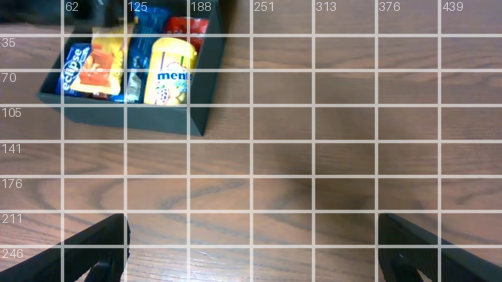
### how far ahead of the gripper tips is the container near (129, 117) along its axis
0.240 meters.

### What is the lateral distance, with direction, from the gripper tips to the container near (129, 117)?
Left by 0.158 meters.

